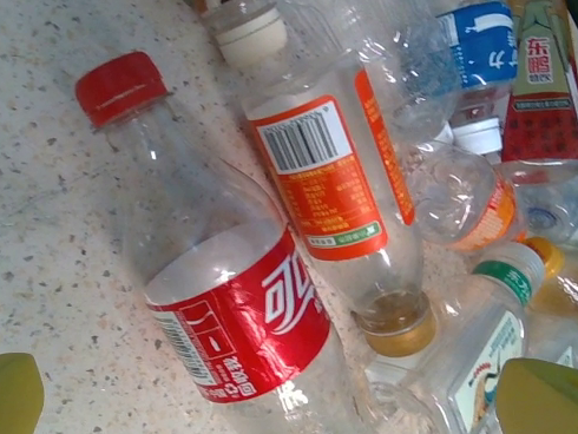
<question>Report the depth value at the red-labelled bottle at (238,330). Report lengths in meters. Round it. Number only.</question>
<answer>0.16</answer>
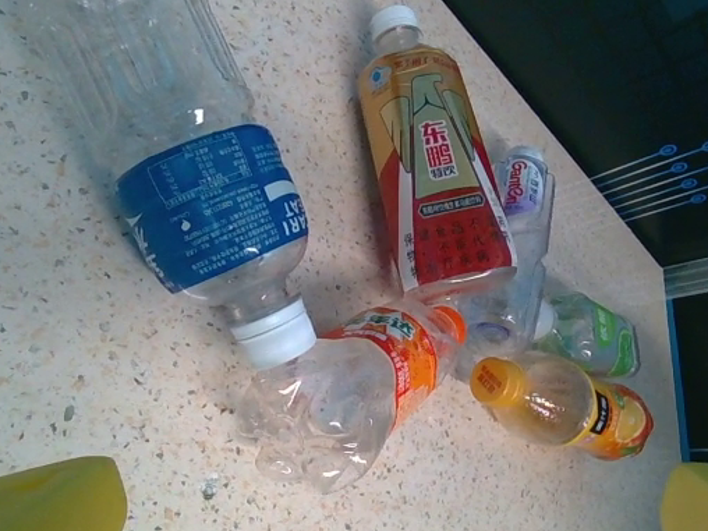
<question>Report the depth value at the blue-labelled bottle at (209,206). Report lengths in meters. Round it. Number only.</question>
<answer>0.19</answer>
